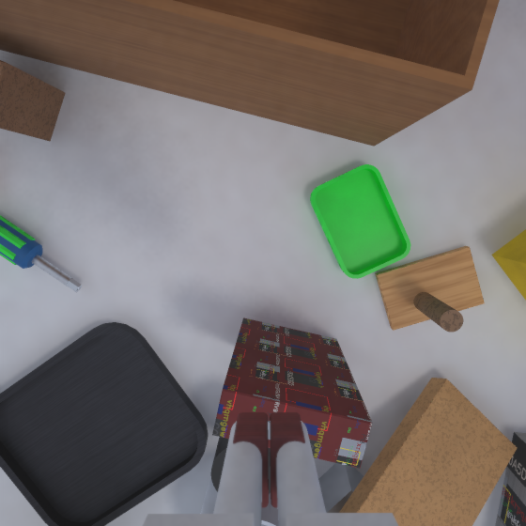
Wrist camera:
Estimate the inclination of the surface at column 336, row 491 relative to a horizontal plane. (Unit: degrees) 90
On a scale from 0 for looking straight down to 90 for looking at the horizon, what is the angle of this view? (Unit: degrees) 8
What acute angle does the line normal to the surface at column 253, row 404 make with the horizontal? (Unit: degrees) 90
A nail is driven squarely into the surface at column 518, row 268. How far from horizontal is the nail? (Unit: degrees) 0
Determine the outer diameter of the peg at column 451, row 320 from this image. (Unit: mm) 16
